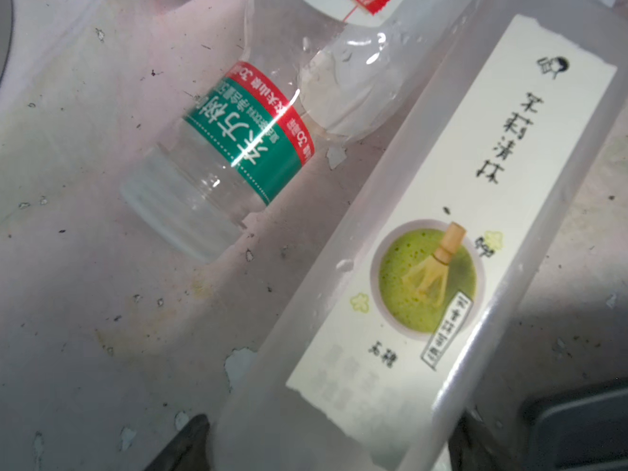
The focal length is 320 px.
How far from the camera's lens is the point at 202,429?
0.088 meters

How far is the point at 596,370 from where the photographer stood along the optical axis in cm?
12.8

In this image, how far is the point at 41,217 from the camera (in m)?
0.156

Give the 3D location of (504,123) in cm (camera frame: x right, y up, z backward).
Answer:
(5.5, 3.0, -9.0)

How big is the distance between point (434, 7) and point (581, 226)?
112 mm

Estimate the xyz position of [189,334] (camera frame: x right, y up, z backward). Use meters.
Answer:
(-0.054, -0.041, -0.141)

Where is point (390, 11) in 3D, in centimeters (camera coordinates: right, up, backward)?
(2.4, 6.5, -9.9)

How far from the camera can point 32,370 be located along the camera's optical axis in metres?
0.142

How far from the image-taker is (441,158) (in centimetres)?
8.9

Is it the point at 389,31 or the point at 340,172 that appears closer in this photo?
the point at 389,31

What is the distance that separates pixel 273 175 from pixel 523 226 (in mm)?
73

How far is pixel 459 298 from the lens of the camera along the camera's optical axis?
0.260 feet

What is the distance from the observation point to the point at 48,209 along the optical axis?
0.156 m

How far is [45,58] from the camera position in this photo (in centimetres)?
17.2

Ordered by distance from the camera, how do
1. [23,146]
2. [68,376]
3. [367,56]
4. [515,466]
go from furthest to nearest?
[23,146], [68,376], [367,56], [515,466]

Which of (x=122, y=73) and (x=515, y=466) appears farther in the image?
(x=122, y=73)

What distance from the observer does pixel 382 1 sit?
0.328ft

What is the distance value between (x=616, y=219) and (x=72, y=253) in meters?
0.250

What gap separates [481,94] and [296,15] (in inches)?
2.41

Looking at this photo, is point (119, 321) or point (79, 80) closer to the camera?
point (119, 321)

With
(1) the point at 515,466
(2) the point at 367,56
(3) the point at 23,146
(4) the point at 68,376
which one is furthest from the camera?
(3) the point at 23,146

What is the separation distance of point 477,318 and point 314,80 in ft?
0.261

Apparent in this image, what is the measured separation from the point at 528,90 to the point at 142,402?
178 millimetres
